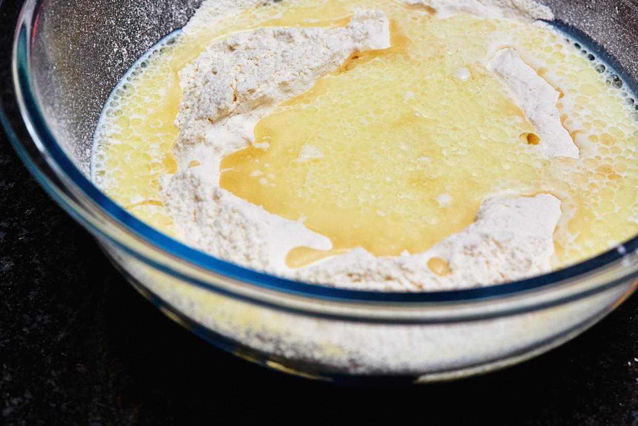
What depth does the camera see the dry flour clump at (535, 102) at? Give it in centimetres.
35.5 centimetres
